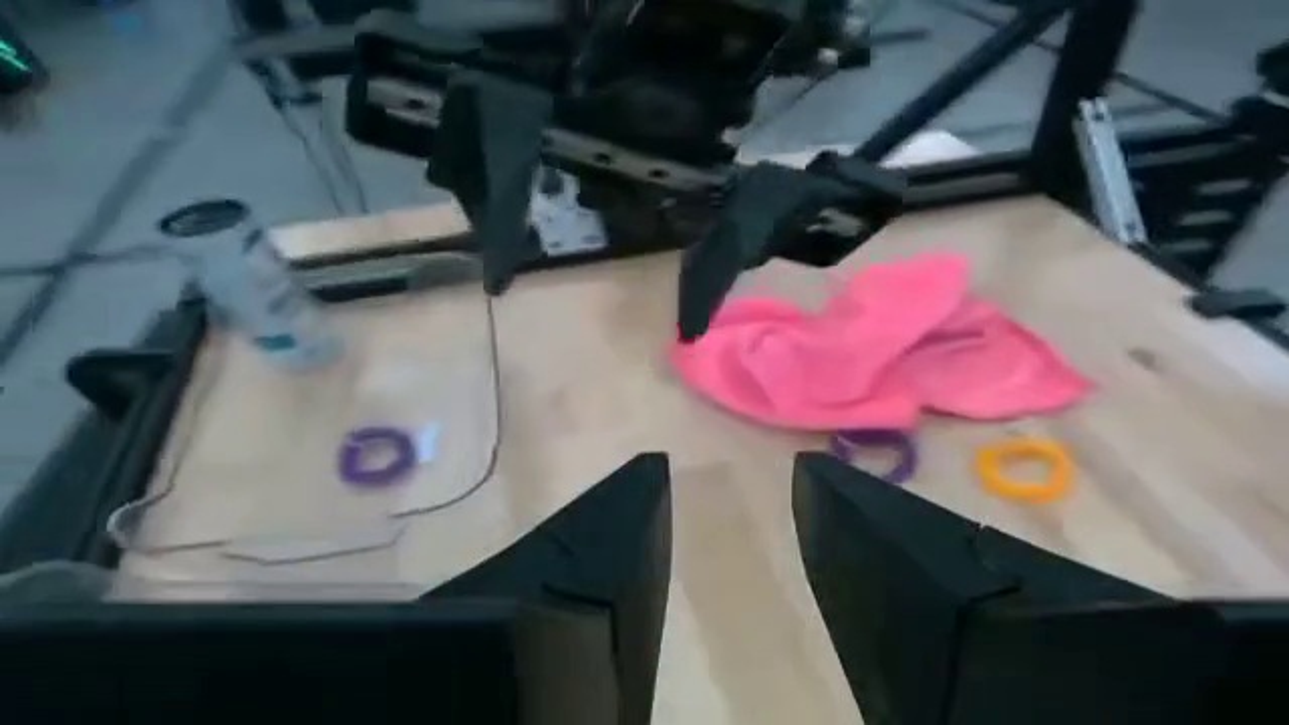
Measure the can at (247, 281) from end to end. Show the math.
True size ≈ 13.2 cm
Edge pixels: (191, 204), (310, 367)
Apparent size = √((310 − 191)² + (367 − 204)²) = 202 px
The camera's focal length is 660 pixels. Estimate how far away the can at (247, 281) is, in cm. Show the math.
Depth = focal length × true size ÷ apparent size = 660 × 13.2 ÷ 202 = 43.1 cm
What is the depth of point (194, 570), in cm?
39.4
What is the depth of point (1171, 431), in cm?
39.6
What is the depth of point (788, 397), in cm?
43.3
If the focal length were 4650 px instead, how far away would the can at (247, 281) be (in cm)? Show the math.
Depth = focal length × true size ÷ apparent size = 4650 × 13.2 ÷ 202 = 303.9 cm
